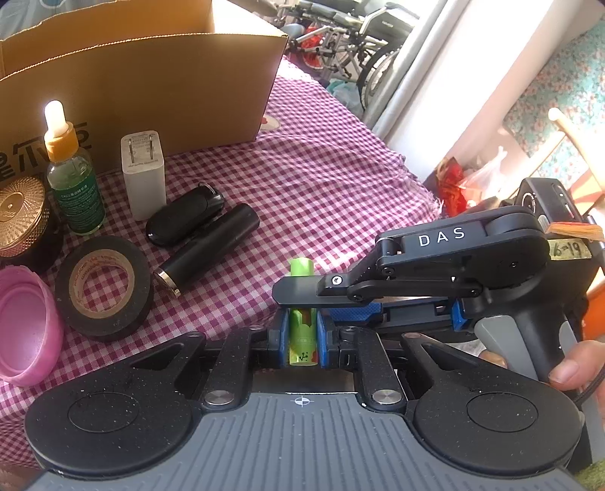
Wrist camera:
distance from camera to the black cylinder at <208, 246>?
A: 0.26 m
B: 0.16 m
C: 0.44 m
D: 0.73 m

B

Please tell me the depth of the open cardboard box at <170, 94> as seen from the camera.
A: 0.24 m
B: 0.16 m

B

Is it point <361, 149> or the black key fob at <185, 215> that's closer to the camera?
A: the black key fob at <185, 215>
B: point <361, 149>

A

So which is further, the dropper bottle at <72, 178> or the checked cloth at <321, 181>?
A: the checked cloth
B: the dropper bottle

A

